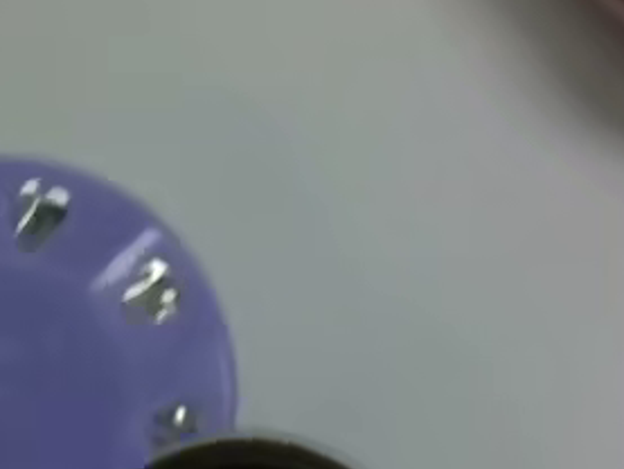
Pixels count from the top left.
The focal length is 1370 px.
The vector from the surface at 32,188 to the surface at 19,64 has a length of 0.064 meters.
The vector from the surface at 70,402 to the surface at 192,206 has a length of 0.069 meters.
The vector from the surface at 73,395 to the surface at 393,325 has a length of 0.081 meters.
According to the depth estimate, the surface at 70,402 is 0.206 meters from the camera.
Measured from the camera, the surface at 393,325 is 0.268 meters away.
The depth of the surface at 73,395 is 0.206 meters.
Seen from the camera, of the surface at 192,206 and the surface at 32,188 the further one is the surface at 192,206.
